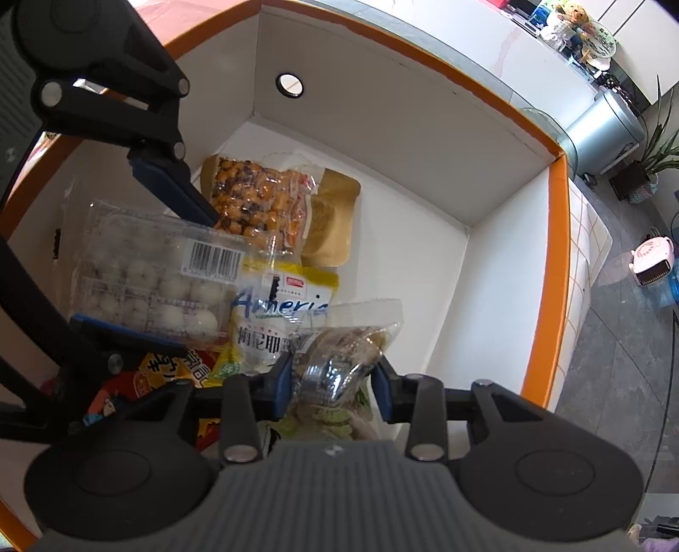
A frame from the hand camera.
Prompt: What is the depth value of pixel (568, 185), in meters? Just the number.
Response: 0.136

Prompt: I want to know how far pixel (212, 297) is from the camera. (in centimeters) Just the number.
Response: 14.3

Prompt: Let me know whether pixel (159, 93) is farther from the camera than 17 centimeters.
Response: no

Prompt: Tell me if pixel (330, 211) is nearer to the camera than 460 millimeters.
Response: yes

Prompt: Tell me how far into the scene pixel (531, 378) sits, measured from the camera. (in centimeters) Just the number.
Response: 10.7

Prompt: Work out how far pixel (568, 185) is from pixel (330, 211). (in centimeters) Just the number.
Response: 14.6

